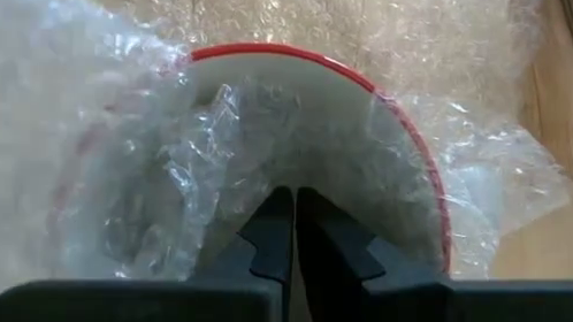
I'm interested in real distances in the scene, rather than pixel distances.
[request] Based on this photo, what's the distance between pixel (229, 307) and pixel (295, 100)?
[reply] 7.9 cm
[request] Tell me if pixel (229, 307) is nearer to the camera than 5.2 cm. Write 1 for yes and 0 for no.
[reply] 1
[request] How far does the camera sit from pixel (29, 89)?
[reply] 14.2 cm
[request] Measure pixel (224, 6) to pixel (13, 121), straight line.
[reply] 10.3 cm
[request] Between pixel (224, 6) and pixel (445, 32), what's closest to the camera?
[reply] pixel (224, 6)
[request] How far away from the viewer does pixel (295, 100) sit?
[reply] 10.7 cm
